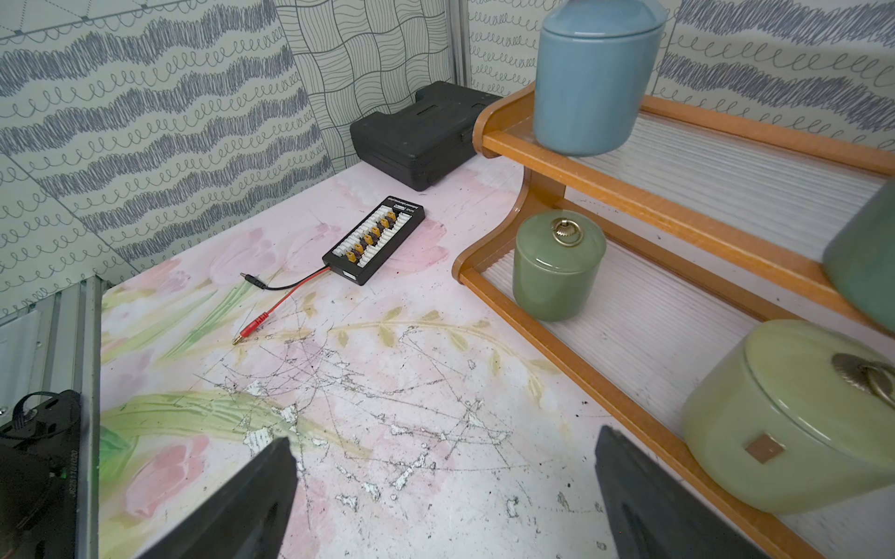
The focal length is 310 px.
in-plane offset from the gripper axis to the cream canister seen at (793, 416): right: 18 centimetres, then down: 4 centimetres
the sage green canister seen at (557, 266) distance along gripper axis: 17 centimetres
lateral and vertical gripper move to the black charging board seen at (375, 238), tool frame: left: 9 centimetres, then down: 6 centimetres
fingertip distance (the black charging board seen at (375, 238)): 35 centimetres
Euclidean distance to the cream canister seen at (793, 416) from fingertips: 19 centimetres
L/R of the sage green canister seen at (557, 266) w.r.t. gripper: right
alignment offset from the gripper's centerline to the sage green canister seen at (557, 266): right: 9 centimetres, then down: 2 centimetres
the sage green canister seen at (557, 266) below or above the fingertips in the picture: above
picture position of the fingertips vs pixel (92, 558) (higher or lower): higher
